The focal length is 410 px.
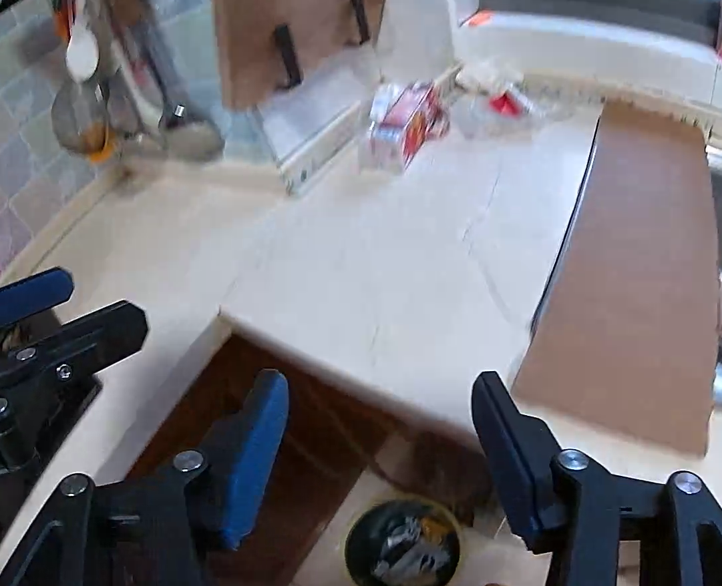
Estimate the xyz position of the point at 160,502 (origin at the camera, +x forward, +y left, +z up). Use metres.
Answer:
(0.067, 0.039, -0.041)

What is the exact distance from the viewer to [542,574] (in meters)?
0.822

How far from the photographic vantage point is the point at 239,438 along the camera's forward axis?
9.0 centimetres

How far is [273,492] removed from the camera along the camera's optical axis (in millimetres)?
741

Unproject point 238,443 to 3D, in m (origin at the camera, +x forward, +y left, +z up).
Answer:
(0.088, 0.028, -0.035)

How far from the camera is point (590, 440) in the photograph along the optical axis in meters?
0.283

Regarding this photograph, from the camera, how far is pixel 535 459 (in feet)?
0.269

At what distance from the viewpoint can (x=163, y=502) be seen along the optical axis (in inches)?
2.62

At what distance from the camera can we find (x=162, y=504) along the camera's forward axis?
0.218ft

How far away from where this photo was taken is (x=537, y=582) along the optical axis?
81.4 cm

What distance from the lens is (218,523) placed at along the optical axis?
67 millimetres

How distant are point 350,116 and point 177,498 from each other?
0.707 m

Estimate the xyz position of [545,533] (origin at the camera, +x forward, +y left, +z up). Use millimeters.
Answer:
(66, -36, -48)
